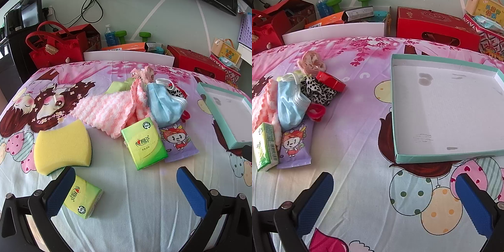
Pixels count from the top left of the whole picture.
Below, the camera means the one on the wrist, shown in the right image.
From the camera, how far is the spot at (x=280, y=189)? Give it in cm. 17.6 centimeters.
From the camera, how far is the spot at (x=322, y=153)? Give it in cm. 20.9 centimeters.
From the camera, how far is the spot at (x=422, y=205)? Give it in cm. 16.5 centimeters.
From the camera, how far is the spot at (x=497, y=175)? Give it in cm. 17.1 centimeters.
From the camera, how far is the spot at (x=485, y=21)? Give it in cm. 38.7 centimeters.
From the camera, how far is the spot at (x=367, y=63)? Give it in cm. 32.7 centimeters.
